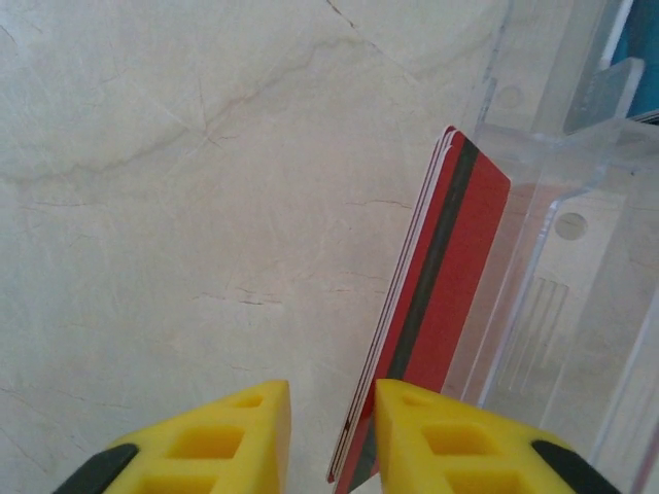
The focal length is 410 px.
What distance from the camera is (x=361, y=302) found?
146 mm

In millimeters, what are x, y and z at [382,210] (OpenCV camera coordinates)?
(20, -13, 143)

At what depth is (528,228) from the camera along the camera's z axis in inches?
5.08

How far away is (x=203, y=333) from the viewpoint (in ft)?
0.547

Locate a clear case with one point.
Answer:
[561,256]

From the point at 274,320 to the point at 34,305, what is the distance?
5.04 inches

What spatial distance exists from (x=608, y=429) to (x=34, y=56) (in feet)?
0.916

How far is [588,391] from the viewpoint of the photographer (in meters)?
0.125

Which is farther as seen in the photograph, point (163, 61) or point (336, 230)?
point (163, 61)

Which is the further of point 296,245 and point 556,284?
point 296,245

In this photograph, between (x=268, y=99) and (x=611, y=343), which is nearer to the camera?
(x=611, y=343)

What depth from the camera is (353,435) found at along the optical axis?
92 mm

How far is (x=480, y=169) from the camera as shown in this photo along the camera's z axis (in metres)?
0.100

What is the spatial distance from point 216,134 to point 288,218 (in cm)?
4.7

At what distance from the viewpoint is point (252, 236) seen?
0.521 feet

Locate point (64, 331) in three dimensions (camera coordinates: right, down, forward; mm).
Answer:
(-123, 40, 190)

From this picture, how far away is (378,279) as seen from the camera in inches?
5.68

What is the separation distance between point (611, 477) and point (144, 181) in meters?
0.200
